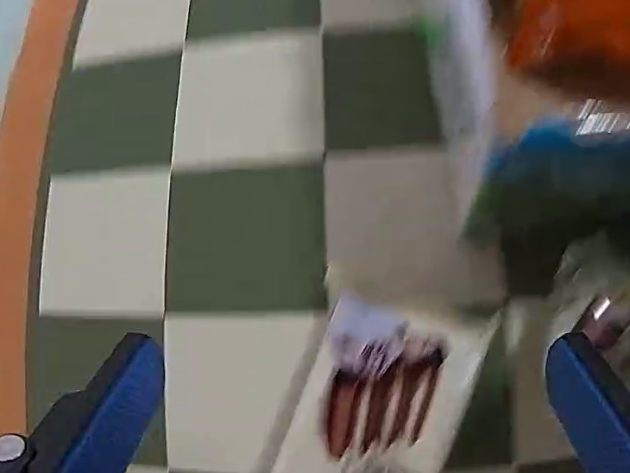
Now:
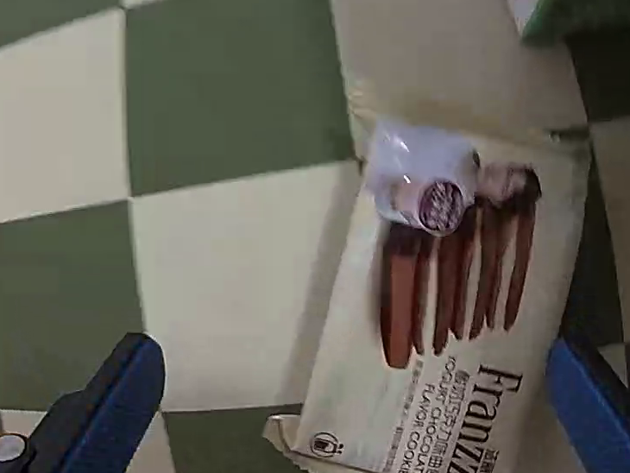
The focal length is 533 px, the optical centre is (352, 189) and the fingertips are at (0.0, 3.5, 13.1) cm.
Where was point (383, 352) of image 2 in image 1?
[327, 448]
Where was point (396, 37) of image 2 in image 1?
[368, 224]
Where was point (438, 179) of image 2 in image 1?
[375, 342]
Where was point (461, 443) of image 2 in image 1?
out of view
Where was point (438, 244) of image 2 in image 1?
[371, 382]
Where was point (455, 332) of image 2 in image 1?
[376, 441]
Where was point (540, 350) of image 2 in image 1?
[436, 460]
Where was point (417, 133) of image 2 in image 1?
[366, 306]
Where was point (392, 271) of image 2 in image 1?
[338, 395]
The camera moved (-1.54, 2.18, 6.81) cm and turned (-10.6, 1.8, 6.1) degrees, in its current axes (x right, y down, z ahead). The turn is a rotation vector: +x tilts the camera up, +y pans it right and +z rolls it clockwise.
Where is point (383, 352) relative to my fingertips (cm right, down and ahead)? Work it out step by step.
Match in image 1: (327, 448)
Lens distortion: large, but it has little effect on this depth
Without the rotation = (327, 448) rotated by (10.6, -1.8, -6.1) degrees = (333, 337)
Parallax in x = 333 − 383 = -50 px
Pixels from centre = 333 − 352 = -19 px
Depth = (focal length × move right − pixels from centre × move ahead) / parallax = (533 × (-1.54) − (-19) × 6.81) / (-50) = (-820.82 − (-129.39)) / (-50) = -691.43 / (-50) = 13.8 cm
Right of the camera ≈ 0.8 cm
Down from the camera ≈ 4.4 cm
From the fingertips = (right, down, depth) − fingertips = (0.8, 4.4, 13.8) − (0.0, 3.5, 13.1) = (0.8, 0.9, 0.7) cm
Is that point where the fingertips would close? maybe
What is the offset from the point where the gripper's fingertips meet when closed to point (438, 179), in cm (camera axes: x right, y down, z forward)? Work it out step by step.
Match in image 1: (375, 342)
Lens distortion: small
Without the rotation = (375, 342) rotated by (10.6, -1.8, -6.1) degrees = (368, 237)
Parallax in x = 368 − 438 = -70 px
Pixels from centre = 368 − 352 = 16 px
Depth = (focal length × move right − pixels from centre × move ahead) / parallax = (533 × (-1.54) − 16 × 6.81) / (-70) = (-820.82 − 108.96) / (-70) = -929.78 / (-70) = 13.3 cm
Right of the camera = (x − centre x) × depth / focal length = (438 − 352) × 13.3 / 533 = 2.1 cm
Down from the camera = (y − centre y) × depth / focal length = (179 − 189) × 13.3 / 533 = -0.2 cm
From the fingertips = (right, down, depth) − fingertips = (2.1, -0.2, 13.3) − (0.0, 3.5, 13.1) = (2.1, -3.7, 0.2) cm
Is that point where the fingertips would close? no
